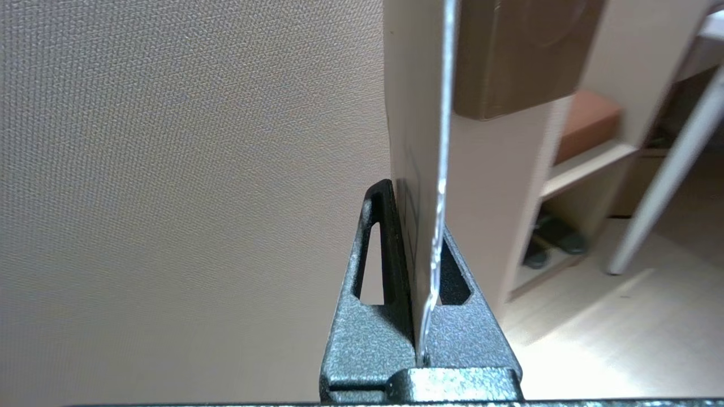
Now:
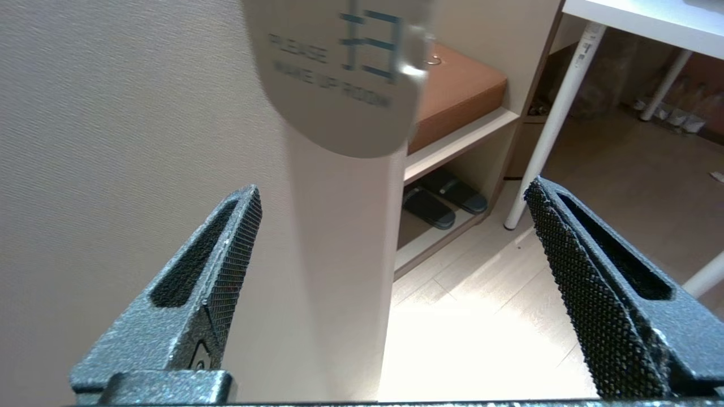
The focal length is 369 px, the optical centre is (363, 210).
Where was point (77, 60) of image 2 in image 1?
[241, 105]
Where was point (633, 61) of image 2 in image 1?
out of view
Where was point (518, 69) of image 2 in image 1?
[636, 98]
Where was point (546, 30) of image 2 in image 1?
[675, 56]
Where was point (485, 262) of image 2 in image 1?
[581, 309]
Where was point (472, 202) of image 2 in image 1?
[567, 242]
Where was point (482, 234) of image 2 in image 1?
[579, 278]
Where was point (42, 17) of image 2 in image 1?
[219, 64]
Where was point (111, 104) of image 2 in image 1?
[264, 149]
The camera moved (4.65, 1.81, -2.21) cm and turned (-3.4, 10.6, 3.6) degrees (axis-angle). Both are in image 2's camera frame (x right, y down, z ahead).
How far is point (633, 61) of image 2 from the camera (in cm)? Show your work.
Same point in image 1: out of view, so can't triangulate
Depth by eye ≈ 148.6 cm
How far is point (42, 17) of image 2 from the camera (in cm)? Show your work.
Same point in image 1: (219, 64)
Lens distortion: small
Corrected for the turn = (219, 64) rotated by (3.4, -10.6, -3.6) degrees = (117, 34)
Shift in x = 117 − 42 = 75 px
Pixels from centre = 117 − 363 = -246 px
Depth = (focal length × move right − pixels from centre × move ahead) ÷ shift = (369 × 4.65 − (-246) × (-2.21)) ÷ 75 = (1715.85 − 543.66) ÷ 75 = 1172.19 ÷ 75 = 15.6 cm
